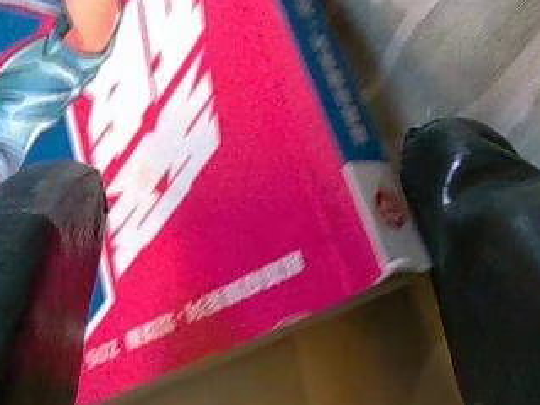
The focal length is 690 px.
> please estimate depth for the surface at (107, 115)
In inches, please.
4.9 in
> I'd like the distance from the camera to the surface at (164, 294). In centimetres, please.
11.3 cm
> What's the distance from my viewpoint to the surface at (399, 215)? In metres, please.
0.095 m
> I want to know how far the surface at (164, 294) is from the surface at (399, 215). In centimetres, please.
4.3 cm
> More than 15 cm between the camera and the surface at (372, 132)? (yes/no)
No
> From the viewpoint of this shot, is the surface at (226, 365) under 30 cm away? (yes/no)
Yes
